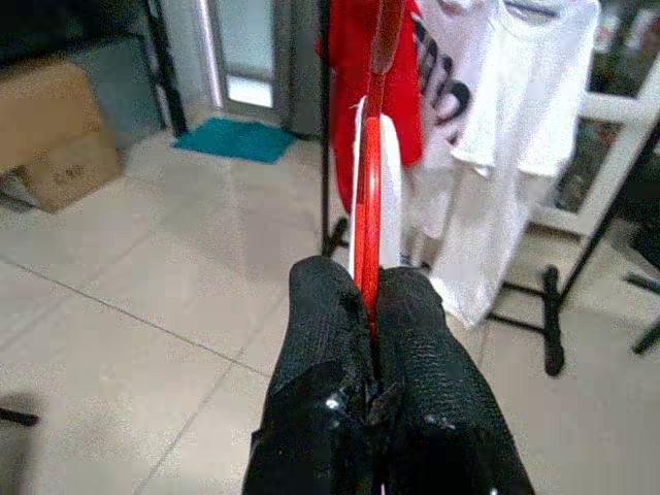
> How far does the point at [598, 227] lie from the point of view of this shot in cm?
~90.2 cm
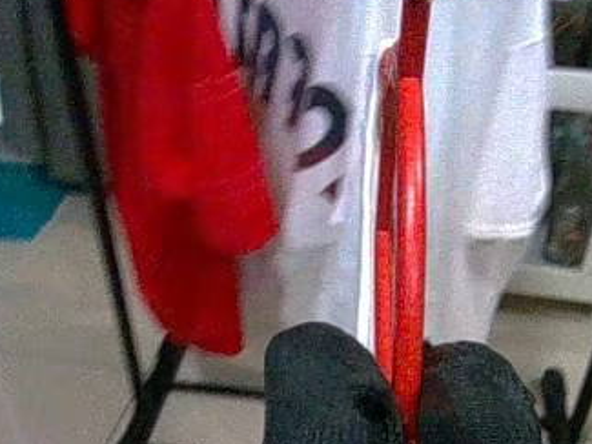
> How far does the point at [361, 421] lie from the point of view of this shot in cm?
~6.9 cm
